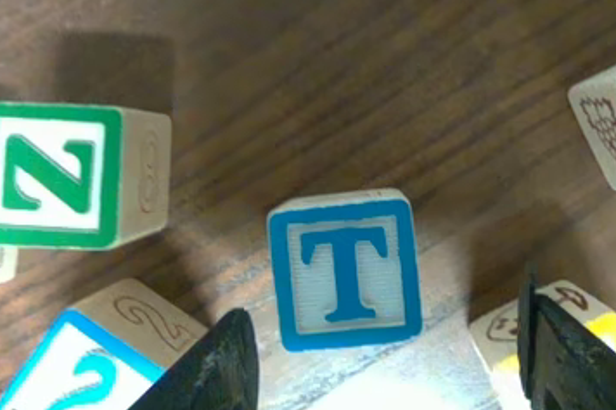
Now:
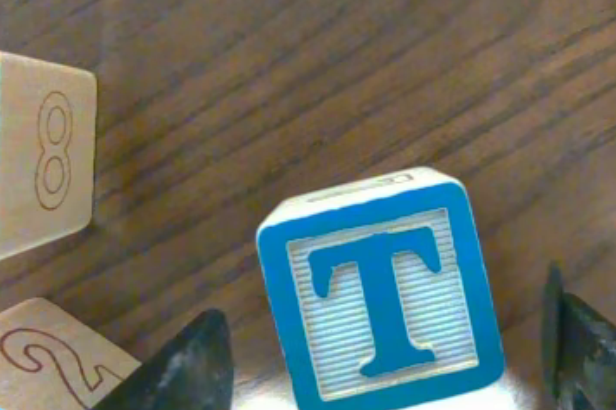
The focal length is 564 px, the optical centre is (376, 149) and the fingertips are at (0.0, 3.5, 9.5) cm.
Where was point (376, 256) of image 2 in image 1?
[345, 242]
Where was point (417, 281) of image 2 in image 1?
[371, 263]
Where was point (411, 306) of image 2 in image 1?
[365, 280]
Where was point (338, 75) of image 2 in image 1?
[345, 114]
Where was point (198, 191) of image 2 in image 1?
[244, 201]
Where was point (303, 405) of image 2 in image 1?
[285, 336]
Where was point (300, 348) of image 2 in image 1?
[287, 298]
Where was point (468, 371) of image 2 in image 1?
[397, 327]
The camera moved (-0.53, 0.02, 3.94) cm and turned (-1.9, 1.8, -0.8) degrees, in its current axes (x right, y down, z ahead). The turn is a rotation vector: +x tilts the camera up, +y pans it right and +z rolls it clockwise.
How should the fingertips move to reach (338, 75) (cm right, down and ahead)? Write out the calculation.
Same point in image 1: (345, 114)
Lens distortion: small
Without the rotation = (345, 114) rotated by (1.9, -1.8, 0.8) degrees = (328, 95)
Parallax in y = 95 − 75 = 20 px
Pixels from centre = 95 − 149 = -54 px
Depth = (focal length × move down − pixels from centre × move ahead) ÷ parallax = (564 × 0.02 − (-54) × 3.94) ÷ 20 = (11.28 − (-212.76)) ÷ 20 = 224.04 ÷ 20 = 11.2 cm
Right of the camera = (x − centre x) × depth ÷ focal length = (338 − 376) × 11.2 ÷ 564 = -0.8 cm
Down from the camera = (y − centre y) × depth ÷ focal length = (75 − 149) × 11.2 ÷ 564 = -1.5 cm
Offset = (right, down, depth) − fingertips = (-0.8, -1.5, 11.2) − (0.0, 3.5, 9.5) = (-0.8, -5.0, 1.7) cm
Would the fingertips close on that exact spot? no
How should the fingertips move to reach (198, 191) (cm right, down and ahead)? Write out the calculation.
Same point in image 1: (244, 201)
Lens distortion: small
Without the rotation = (244, 201) rotated by (1.9, -1.8, 0.8) degrees = (225, 181)
Parallax in x = 225 − 198 = 27 px
Pixels from centre = 225 − 376 = -151 px
Depth = (focal length × move right − pixels from centre × move ahead) ÷ parallax = (564 × (-0.53) − (-151) × 3.94) ÷ 27 = (-298.92 − (-594.94)) ÷ 27 = 296.02 ÷ 27 = 11.0 cm
Right of the camera = (x − centre x) × depth ÷ focal length = (198 − 376) × 11.0 ÷ 564 = -3.5 cm
Down from the camera = (y − centre y) × depth ÷ focal length = (191 − 149) × 11.0 ÷ 564 = 0.8 cm
Offset = (right, down, depth) − fingertips = (-3.5, 0.8, 11.0) − (0.0, 3.5, 9.5) = (-3.5, -2.7, 1.5) cm
Would the fingertips close on that exact spot? no
